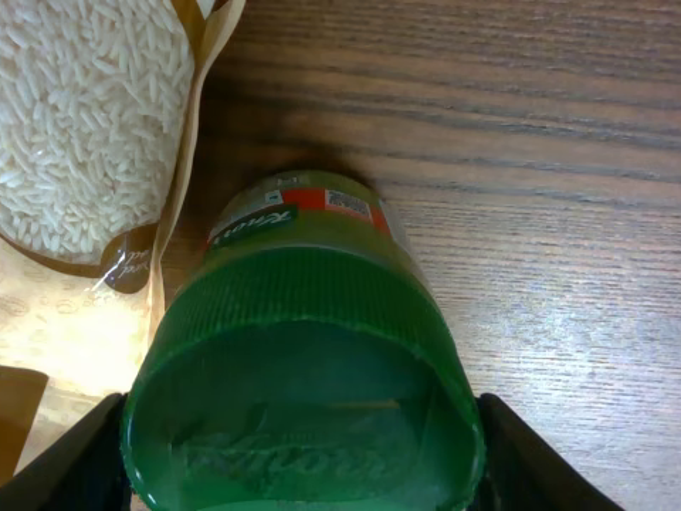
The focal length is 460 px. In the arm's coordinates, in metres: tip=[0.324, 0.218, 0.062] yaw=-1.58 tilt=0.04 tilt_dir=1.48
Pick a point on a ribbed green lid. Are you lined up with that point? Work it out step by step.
Ribbed green lid: at (301, 405)
Spot straight below the gripper: (291, 423)
Offset right in the picture ≈ 0.002 m
Offset up in the picture ≈ 0.014 m
Picture right, in the arm's axes = (cos(yaw), sin(yaw)) = (cos(-1.58), sin(-1.58)) = (-0.009, -1.000)
Picture up, in the arm's axes = (-sin(yaw), cos(yaw)) = (1.000, -0.009)
Move = offset right · picture right + offset up · picture up = 0.002 · (-0.009, -1.000) + 0.014 · (1.000, -0.009) = (0.014, -0.002) m
Goal = tip + move = (0.324, 0.218) + (0.014, -0.002) = (0.338, 0.216) m
Length of the move = √(0.014² + (-0.002)²) = 0.014 m
Lined up (within 0.02 m)? 0.014 < 0.02, so yes
